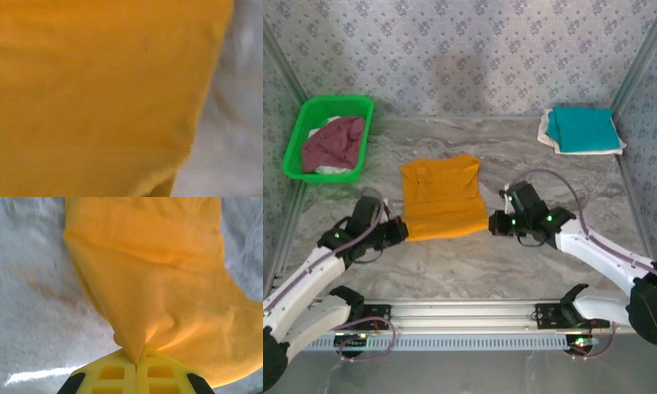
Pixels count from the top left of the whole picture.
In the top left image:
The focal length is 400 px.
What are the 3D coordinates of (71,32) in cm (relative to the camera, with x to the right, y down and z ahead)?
(-3.4, -3.7, 22.6)

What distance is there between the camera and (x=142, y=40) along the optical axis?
0.683ft

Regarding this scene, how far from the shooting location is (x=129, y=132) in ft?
0.619

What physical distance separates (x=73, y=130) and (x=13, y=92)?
0.050 meters

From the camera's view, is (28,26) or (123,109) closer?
(123,109)

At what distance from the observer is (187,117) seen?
0.188 meters

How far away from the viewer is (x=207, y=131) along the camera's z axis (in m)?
0.191

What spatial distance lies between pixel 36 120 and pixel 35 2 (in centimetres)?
7.2

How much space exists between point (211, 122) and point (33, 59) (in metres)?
0.107

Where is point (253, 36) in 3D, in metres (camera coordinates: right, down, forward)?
(0.053, -0.027, 0.187)

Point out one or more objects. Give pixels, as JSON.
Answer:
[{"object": "cloth", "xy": [4, 125]}]

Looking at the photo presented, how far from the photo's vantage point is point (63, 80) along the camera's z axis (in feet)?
0.718

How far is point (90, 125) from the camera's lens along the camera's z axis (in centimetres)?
19.8

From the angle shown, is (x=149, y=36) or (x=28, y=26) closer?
(x=149, y=36)

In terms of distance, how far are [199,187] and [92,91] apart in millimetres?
72

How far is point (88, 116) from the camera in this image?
0.201 m

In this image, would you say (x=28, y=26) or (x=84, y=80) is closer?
(x=84, y=80)

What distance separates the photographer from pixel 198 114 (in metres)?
0.190
